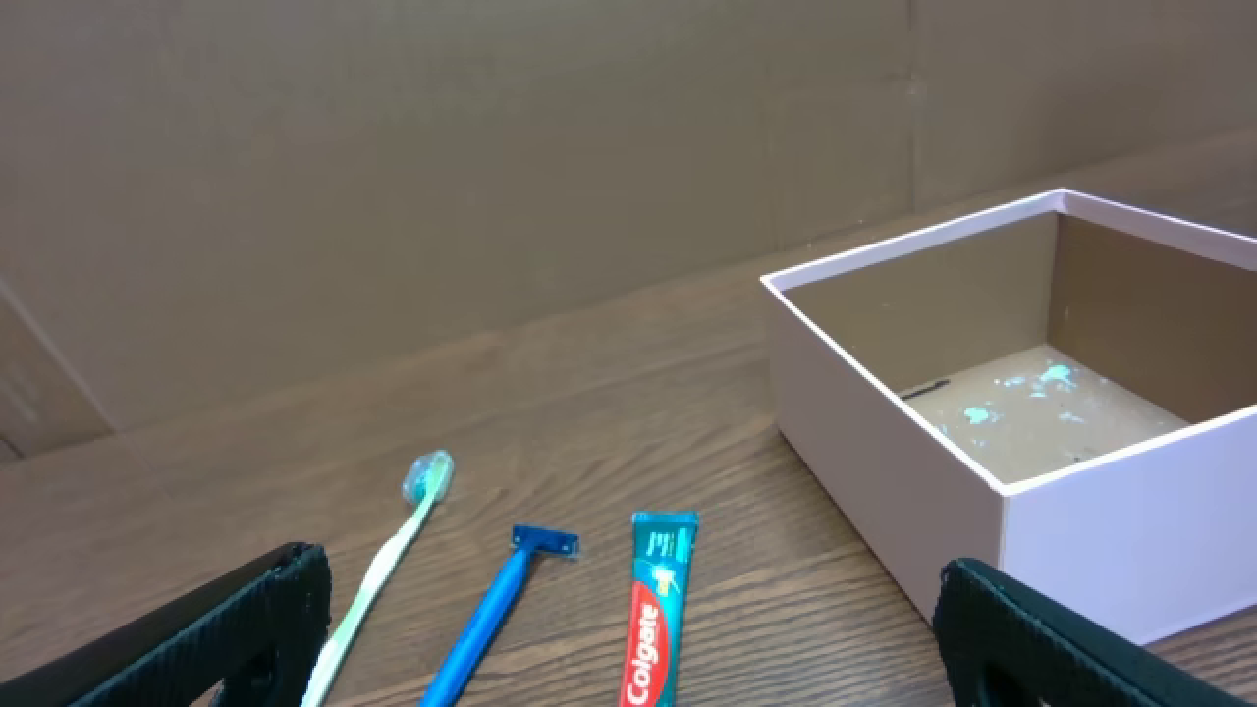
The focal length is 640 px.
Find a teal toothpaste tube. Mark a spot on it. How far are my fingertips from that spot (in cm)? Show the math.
Where the fingertips would meet: at (625, 581), depth ~ 9.5 cm
Teal toothpaste tube: at (664, 531), depth ~ 33.2 cm
Ahead = object depth - fingertip depth = 33.2 - 9.5 = 23.7 cm
Right of the fingertips ~ 1.8 cm
Down from the fingertips ~ 5.7 cm
Total distance = sqrt(ahead**2 + right**2 + down**2) = sqrt(23.7**2 + 1.8**2 + 5.7**2) = 24.4 cm
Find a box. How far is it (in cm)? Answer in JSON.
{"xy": [1014, 350], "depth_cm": 40.5}
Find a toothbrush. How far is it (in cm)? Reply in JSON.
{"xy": [429, 474], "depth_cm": 41.6}
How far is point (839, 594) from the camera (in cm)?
28.6
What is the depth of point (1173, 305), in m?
0.31
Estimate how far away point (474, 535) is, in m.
0.37
